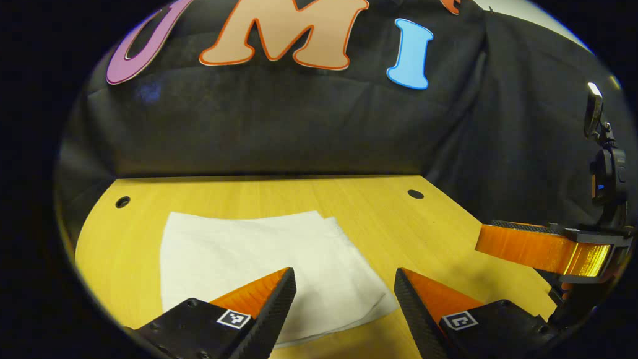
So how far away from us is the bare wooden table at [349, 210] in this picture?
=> Approx. 433 millimetres.
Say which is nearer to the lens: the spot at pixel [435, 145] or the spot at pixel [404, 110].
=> The spot at pixel [404, 110].
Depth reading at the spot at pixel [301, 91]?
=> Approx. 412 millimetres.
